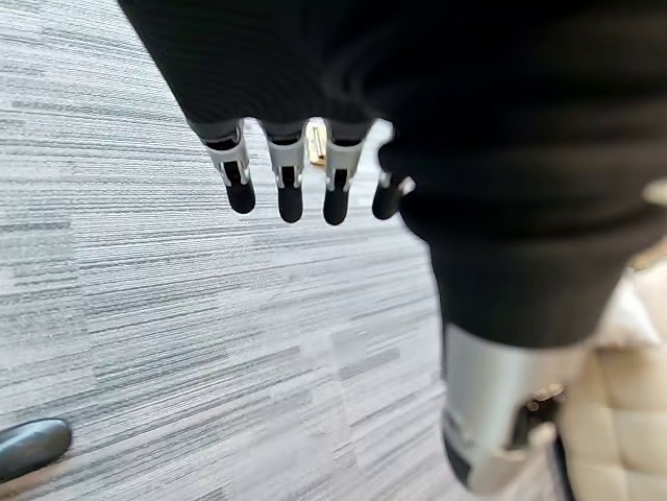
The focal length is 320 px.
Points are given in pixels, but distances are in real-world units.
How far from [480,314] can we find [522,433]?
0.03 meters

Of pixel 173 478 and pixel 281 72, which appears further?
pixel 173 478

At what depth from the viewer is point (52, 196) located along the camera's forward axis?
1.570 feet

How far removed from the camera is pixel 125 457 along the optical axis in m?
0.48

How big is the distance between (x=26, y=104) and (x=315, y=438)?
0.73m

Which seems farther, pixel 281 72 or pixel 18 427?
pixel 18 427

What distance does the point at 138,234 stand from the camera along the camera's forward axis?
21.02 inches

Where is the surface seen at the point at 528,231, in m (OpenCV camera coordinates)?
(0.029, -0.006, 0.050)

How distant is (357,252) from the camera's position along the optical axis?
2.586 feet

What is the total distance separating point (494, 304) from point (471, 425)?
3.3 cm

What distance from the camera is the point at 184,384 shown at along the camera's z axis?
0.54m

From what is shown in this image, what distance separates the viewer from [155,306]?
532 millimetres

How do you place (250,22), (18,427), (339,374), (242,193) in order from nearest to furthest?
(250,22), (242,193), (18,427), (339,374)

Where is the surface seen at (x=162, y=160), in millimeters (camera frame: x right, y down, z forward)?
(-312, -190, 569)

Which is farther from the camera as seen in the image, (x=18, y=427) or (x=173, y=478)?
(x=173, y=478)

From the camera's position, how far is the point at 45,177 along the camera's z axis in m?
0.48

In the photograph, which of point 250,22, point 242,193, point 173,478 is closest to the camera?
point 250,22

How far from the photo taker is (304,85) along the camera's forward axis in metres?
0.07

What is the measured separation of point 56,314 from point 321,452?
0.51 m

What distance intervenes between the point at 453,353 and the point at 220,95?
0.08 m

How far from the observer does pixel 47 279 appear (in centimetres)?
46.2

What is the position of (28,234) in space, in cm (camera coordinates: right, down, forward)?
(-44.1, -5.0, 45.8)

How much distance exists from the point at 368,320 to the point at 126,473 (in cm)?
51.1
